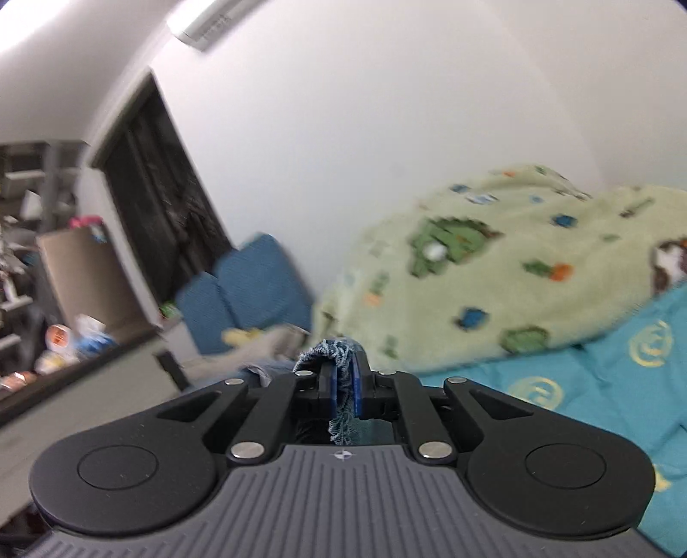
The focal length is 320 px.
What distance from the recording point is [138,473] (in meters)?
0.038

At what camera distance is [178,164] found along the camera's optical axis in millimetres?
1477

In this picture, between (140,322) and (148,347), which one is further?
(140,322)

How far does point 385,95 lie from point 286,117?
39.5 cm

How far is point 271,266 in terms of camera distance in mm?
1217

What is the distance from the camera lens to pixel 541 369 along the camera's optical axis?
13.42 inches

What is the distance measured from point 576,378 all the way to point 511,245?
271 mm

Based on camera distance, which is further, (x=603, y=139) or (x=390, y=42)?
(x=390, y=42)

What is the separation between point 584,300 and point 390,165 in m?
0.837

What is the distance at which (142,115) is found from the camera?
147.0 cm

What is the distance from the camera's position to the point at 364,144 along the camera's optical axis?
1056mm

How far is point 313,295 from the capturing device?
127.3 centimetres

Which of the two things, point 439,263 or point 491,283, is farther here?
point 439,263

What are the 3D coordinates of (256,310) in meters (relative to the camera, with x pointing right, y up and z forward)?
(-0.358, -0.122, 1.251)

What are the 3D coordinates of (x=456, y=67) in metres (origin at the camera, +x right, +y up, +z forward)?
(0.383, 0.733, 0.877)

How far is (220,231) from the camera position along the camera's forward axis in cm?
143.0

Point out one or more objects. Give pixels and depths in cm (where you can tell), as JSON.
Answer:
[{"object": "waistband", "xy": [335, 356]}, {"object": "blanket", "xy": [494, 266], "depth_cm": 48.9}, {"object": "bedsheet", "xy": [579, 378], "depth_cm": 28.8}]

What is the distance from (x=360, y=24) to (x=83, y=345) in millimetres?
1403
